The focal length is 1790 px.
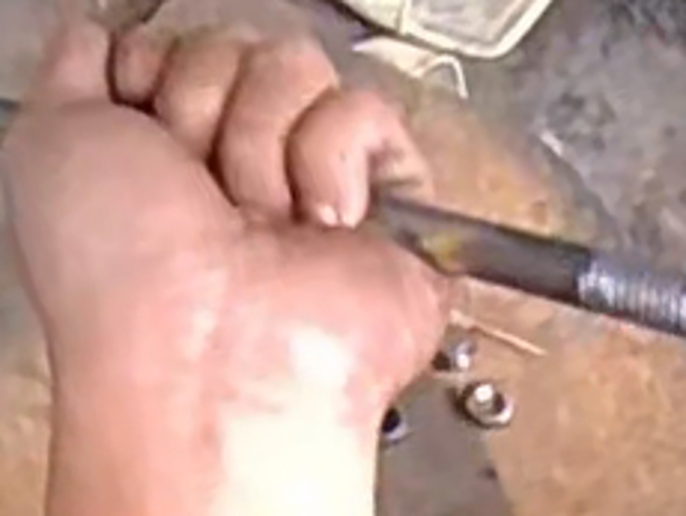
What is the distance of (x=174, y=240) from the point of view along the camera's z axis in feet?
1.05

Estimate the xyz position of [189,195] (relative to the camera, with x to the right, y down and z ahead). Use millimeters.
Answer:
(-28, -11, 330)

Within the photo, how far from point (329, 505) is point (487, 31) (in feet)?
1.80

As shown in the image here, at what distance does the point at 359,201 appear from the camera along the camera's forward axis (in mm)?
348

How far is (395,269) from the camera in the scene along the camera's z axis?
331mm

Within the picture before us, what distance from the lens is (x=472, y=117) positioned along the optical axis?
32.08 inches

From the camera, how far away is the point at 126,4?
0.86 meters

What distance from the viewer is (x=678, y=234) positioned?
799mm

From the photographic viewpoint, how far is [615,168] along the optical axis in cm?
81.3

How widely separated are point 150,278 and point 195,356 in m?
0.02

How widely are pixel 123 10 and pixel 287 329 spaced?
56.7 centimetres

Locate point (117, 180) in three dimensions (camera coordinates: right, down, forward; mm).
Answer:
(-41, -14, 331)

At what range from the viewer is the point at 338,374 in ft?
1.03

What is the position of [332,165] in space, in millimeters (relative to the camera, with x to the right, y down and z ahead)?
(-2, -18, 349)

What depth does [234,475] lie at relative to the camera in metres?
0.30

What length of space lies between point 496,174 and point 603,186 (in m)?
0.05
